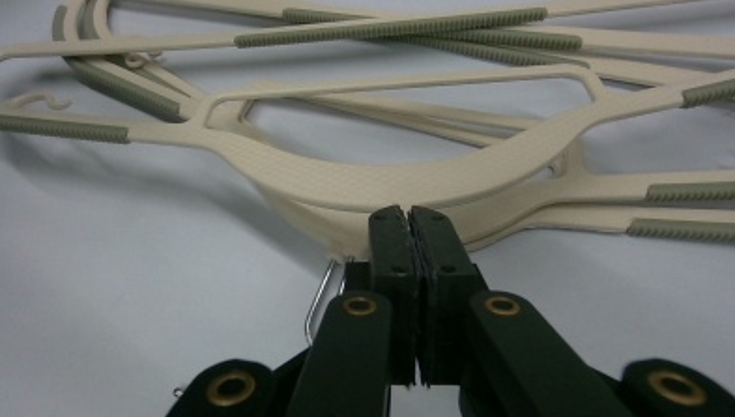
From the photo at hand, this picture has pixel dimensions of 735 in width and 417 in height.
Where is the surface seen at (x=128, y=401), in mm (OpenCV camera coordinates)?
(-85, 68, 142)

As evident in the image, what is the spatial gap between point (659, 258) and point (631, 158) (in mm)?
44

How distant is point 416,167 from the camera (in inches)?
4.17

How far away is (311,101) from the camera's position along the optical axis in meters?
0.196

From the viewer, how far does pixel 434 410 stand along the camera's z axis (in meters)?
0.131

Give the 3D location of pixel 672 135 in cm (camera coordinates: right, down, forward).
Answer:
(12.8, -3.1, 16.9)

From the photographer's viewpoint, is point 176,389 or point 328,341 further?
point 176,389

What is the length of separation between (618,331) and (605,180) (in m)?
0.056

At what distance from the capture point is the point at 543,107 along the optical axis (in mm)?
182

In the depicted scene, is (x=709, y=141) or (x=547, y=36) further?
(x=547, y=36)

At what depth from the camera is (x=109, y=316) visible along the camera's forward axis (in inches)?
6.20

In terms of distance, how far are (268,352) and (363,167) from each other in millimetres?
81

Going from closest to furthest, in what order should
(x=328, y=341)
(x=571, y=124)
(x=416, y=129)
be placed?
(x=328, y=341) < (x=571, y=124) < (x=416, y=129)

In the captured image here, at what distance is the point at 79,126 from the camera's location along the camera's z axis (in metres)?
0.159

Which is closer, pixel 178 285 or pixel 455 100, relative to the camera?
pixel 178 285

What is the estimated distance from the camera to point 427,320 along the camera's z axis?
0.077 meters

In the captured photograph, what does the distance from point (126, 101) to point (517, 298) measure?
0.709ft

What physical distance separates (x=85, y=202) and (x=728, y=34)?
30.8 centimetres

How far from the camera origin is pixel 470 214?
0.147m

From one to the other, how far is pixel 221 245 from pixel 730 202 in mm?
198

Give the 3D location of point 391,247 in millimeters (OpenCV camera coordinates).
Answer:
(5, 8, 84)

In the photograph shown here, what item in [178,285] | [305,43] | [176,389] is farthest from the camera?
[305,43]

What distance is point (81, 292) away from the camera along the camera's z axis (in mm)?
163
